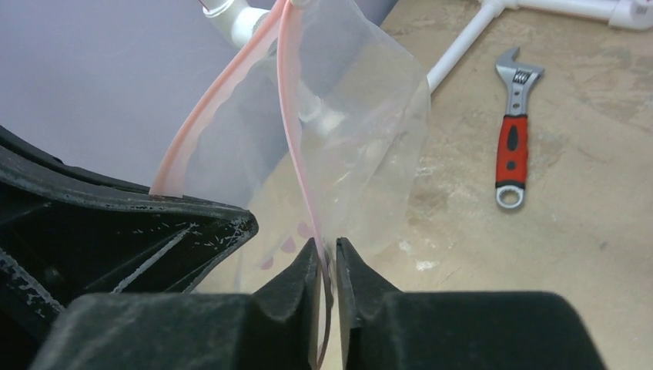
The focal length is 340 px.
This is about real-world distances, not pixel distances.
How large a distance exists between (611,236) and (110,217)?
452mm

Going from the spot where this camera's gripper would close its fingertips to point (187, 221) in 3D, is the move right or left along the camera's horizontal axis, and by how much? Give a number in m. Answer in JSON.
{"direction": "left", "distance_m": 0.059}

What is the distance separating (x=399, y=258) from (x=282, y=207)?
0.225m

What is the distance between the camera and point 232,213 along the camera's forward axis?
0.510 ft

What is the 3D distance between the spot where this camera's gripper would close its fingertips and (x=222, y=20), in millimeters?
217

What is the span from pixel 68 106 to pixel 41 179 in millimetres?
382

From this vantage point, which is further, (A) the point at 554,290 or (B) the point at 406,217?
(B) the point at 406,217

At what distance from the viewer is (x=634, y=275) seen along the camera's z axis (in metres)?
0.337

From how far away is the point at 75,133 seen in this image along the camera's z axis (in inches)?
16.00

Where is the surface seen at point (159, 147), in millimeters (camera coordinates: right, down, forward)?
(-253, -61, 485)

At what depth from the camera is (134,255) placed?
0.129m

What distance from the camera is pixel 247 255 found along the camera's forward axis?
1.840 feet

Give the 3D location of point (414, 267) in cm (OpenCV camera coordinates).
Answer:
(10.7, 10.1, 43.6)

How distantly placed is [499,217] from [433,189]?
0.306 feet

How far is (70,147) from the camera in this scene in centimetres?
40.9

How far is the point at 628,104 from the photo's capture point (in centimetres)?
40.5

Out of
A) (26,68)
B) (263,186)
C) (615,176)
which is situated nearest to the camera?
(26,68)

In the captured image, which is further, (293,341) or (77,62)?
(77,62)

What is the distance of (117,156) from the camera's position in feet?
1.477

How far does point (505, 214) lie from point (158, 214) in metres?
0.403

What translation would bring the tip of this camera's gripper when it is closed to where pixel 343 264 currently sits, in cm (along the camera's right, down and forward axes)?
(0.5, -0.2, -4.2)

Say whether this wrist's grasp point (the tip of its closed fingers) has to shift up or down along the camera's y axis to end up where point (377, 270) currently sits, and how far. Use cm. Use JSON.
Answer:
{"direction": "down", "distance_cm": 8.4}

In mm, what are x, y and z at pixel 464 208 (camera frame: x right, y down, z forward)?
(174, 25, 439)

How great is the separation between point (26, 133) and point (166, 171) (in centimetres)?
36.8

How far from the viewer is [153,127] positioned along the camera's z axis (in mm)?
468

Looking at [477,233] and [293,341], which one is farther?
[477,233]

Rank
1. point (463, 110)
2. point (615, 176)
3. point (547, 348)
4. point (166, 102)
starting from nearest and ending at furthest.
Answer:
point (547, 348), point (615, 176), point (166, 102), point (463, 110)
